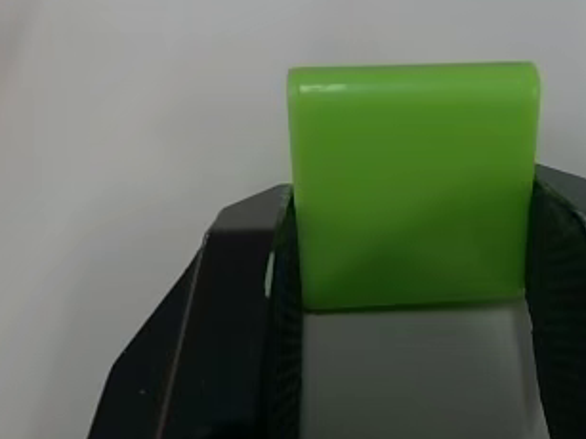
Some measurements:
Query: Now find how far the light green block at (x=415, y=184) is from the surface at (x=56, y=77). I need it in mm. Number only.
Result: 61
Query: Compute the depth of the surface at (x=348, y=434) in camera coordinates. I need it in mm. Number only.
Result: 89
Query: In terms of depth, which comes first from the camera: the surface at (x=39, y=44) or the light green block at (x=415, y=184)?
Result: light green block at (x=415, y=184)
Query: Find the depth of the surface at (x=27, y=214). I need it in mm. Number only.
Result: 104
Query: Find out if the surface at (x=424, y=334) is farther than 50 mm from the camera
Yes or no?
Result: yes
